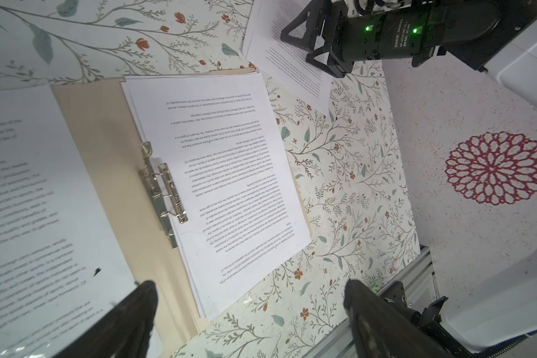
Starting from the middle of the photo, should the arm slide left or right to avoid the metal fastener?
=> Right.
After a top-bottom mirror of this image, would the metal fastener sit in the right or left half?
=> Left.
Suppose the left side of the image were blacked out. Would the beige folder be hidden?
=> Yes.
